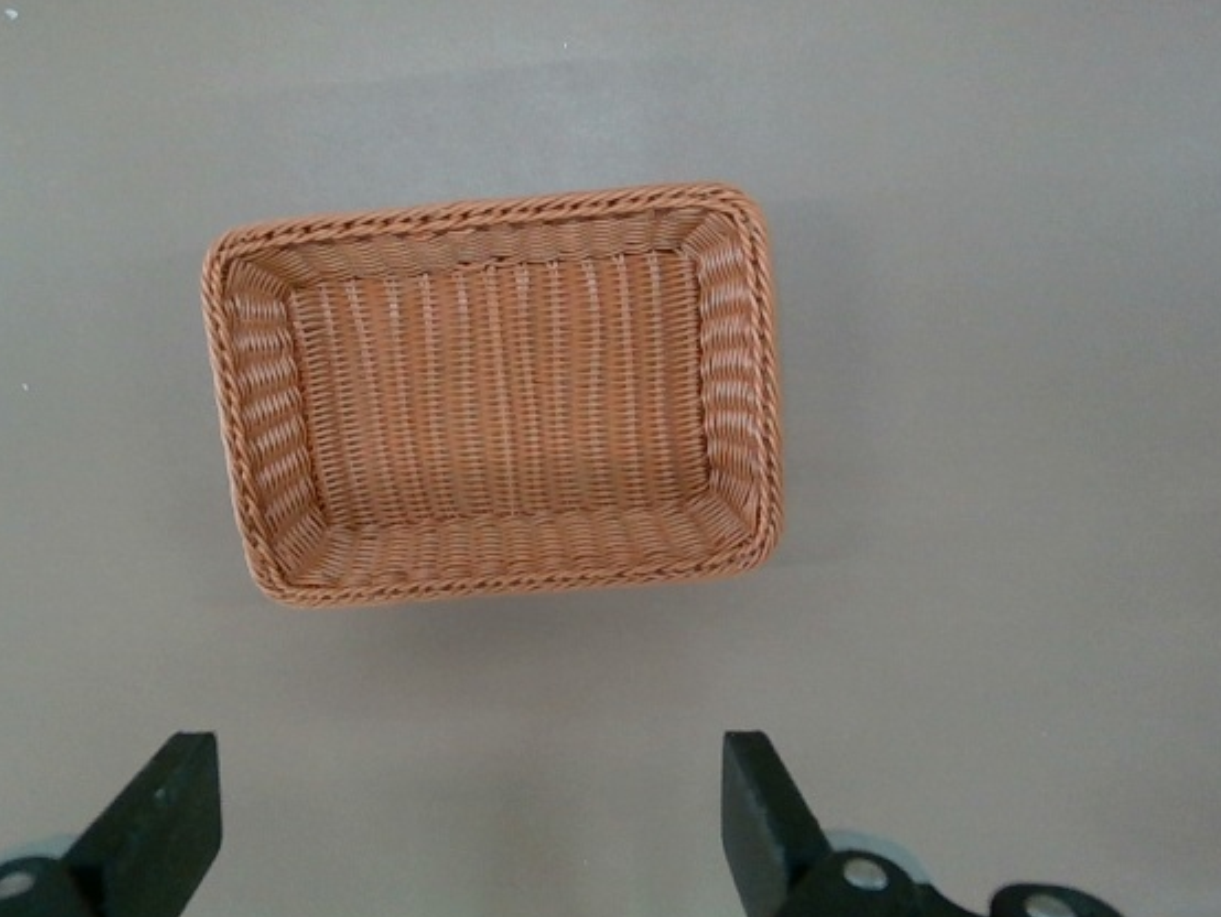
the brown basket how wide
(Unit: centimeters) Leave out the unit.
24.0
The brown basket, length end to end in centimeters? Leave out the unit.
34.0
